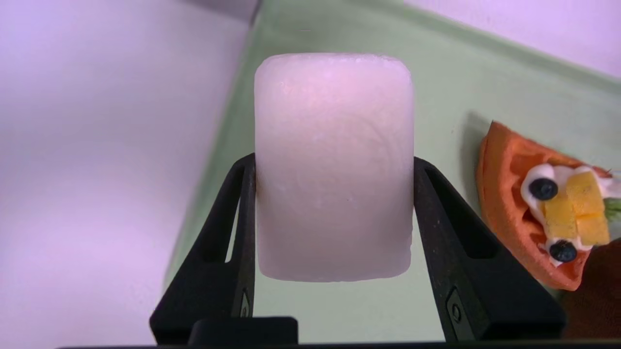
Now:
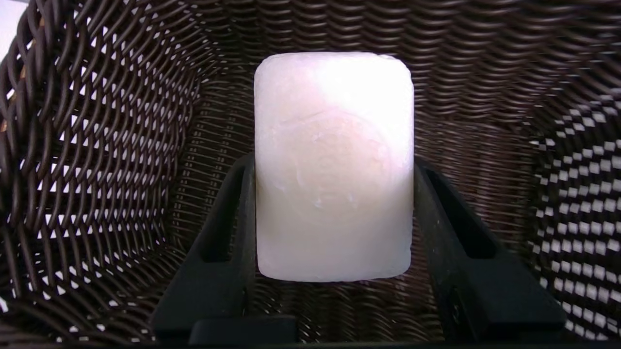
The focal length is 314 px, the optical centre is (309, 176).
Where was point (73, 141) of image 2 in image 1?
out of view
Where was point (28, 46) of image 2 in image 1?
out of view
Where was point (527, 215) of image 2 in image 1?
out of view
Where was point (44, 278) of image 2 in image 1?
out of view
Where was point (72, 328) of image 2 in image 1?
out of view
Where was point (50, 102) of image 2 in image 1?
out of view
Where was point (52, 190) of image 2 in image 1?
out of view
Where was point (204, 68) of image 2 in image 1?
out of view
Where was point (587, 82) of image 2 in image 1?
out of view
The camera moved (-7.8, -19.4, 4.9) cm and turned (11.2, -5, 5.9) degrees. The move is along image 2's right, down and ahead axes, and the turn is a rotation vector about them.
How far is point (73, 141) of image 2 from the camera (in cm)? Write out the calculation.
Same point in image 1: out of view, so can't triangulate
Depth ≈ 15.3 cm
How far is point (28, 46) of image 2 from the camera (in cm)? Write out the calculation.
Same point in image 1: out of view, so can't triangulate
Depth ≈ 13.4 cm
